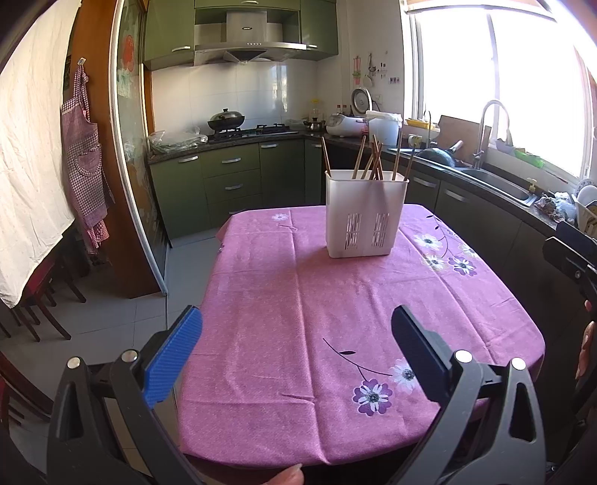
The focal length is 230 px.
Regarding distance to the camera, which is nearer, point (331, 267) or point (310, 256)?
point (331, 267)

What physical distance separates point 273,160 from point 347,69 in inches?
46.57

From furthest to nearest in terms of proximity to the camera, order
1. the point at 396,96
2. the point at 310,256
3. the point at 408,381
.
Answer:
1. the point at 396,96
2. the point at 310,256
3. the point at 408,381

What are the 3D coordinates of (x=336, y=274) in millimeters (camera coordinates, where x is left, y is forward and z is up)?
(-72, 398, -52)

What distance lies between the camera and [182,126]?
1740 millimetres

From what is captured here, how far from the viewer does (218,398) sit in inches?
8.32

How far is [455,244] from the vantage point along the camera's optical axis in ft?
1.522

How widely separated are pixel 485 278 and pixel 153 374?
0.535m

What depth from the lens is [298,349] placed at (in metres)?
0.274

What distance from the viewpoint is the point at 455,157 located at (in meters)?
1.059

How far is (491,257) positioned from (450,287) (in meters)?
0.555

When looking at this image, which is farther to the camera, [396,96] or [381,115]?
[396,96]

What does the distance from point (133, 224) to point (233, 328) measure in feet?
3.602

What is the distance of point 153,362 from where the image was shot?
0.208 ft

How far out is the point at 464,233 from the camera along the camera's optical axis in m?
0.749

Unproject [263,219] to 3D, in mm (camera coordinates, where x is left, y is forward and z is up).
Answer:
(85, 587, 66)

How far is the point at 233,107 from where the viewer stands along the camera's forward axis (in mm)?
1859

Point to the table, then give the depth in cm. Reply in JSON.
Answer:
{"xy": [269, 298], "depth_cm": 35.3}
